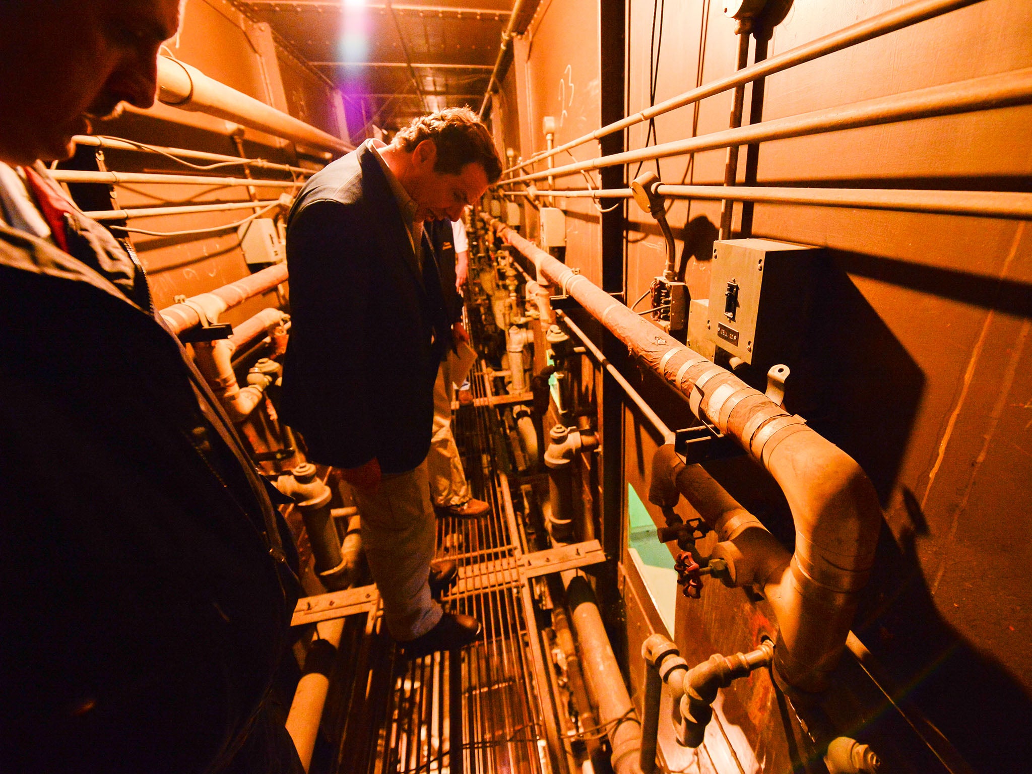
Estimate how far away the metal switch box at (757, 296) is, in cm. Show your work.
Edges: (763, 239), (763, 370)
Actual size ≈ 31.9 cm
Apparent size = 370 - 239 = 131 px
Focal length ≈ 410 px
Depth = focal length × actual size / apparent size = 410 × 31.9 / 131 = 99.8 cm
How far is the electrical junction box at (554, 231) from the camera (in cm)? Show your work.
Edges: (552, 207), (553, 248)
Actual size ≈ 31.3 cm
Apparent size = √((553 - 552)² + (248 - 207)²) = 41 px
Depth = focal length × actual size / apparent size = 410 × 31.3 / 41 = 313.0 cm
